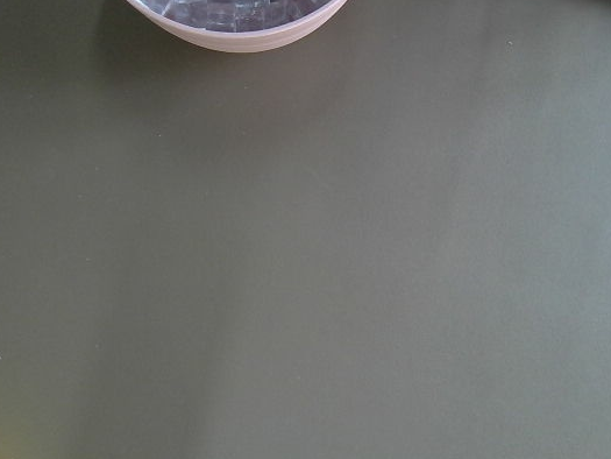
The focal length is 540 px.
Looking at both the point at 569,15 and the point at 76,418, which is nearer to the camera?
the point at 76,418

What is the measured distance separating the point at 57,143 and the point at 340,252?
230 millimetres

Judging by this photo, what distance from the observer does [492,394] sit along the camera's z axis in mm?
397

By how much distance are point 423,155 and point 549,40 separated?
0.139m

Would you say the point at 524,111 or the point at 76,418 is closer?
the point at 76,418

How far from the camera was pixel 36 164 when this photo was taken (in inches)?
15.95

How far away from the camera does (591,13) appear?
16.80 inches

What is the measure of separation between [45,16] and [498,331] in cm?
42.3

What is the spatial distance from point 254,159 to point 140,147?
0.087 m

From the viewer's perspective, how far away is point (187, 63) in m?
0.415

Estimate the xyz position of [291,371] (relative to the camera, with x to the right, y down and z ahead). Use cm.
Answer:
(-1.0, 10.3, 39.5)

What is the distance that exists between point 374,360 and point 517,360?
0.106 m

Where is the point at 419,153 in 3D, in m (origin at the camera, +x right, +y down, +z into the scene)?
(0.088, -0.059, 0.413)

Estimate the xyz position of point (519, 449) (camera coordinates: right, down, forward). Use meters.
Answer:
(0.155, 0.159, 0.394)

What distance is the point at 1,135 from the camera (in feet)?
1.333

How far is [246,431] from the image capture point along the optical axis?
391mm

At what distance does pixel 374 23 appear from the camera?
422mm

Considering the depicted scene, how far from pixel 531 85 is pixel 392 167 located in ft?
0.419

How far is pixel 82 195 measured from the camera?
0.404 meters

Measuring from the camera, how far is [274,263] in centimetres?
40.2
